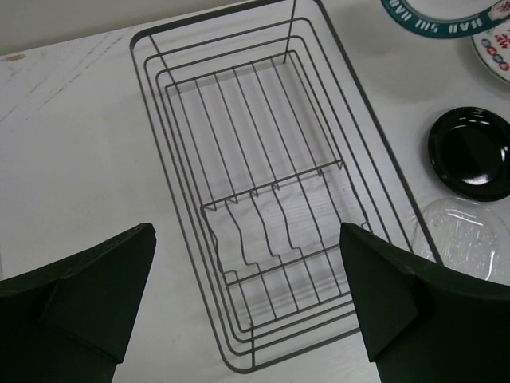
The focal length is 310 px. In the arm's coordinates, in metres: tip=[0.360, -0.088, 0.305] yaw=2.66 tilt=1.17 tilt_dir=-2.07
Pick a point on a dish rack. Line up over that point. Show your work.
Dish rack: at (276, 155)
Spot straight below the gripper: (245, 266)
Offset right in the image ≈ 0.045 m
Offset up in the image ≈ 0.159 m
Image right, in the arm's axes = (cos(yaw), sin(yaw)) = (cos(2.66), sin(2.66)) = (-0.886, 0.463)
Image up, in the arm's axes = (-sin(yaw), cos(yaw)) = (-0.463, -0.886)
Move = offset right × image right + offset up × image up = 0.045 × (-0.886, 0.463) + 0.159 × (-0.463, -0.886) = (-0.113, -0.120) m
Goal = tip + move = (0.360, -0.088) + (-0.113, -0.120) = (0.247, -0.208) m
Distance to move = √((-0.113)² + (-0.120)²) = 0.165 m
Lined up already (within 0.02 m)? 0.165 ≥ 0.02, so no
